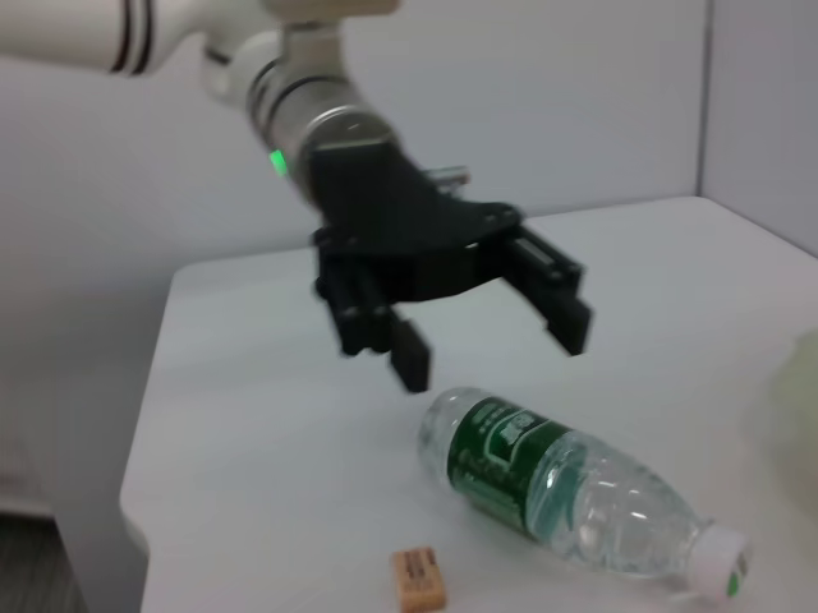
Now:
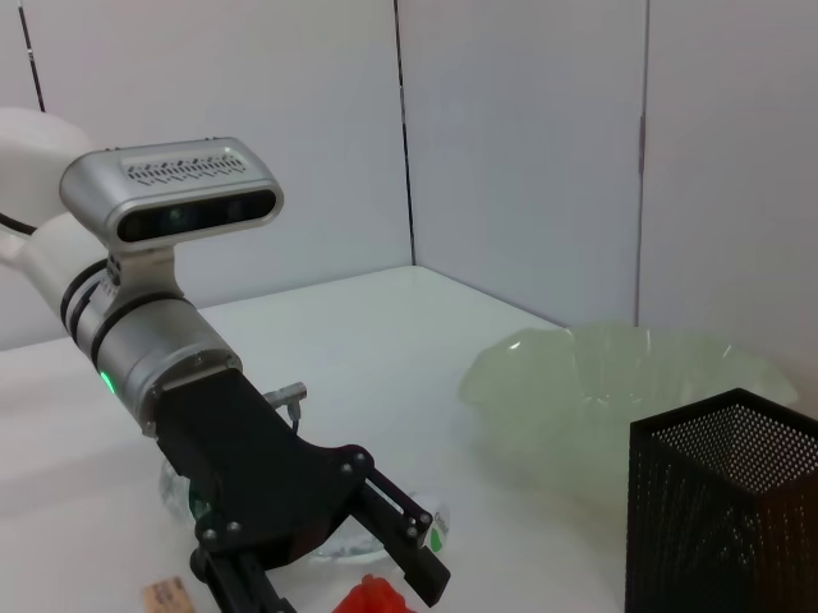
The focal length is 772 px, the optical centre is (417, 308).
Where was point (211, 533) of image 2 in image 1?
moved
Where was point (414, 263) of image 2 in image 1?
[699, 194]
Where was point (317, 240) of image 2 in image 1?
[590, 161]
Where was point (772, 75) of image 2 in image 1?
out of view
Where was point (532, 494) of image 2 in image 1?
out of view
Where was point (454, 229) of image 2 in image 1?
[759, 160]
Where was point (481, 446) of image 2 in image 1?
[783, 449]
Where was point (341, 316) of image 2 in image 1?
[610, 252]
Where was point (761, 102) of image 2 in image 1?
out of view
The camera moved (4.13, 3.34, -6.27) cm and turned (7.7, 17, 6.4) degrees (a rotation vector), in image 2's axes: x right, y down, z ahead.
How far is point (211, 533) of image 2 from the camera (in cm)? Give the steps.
Match in image 1: it moved, so can't triangulate
Estimated depth ≈ 29.1 cm
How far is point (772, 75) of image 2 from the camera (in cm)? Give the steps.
Match in image 1: out of view, so can't triangulate
Estimated depth ≈ 52.2 cm
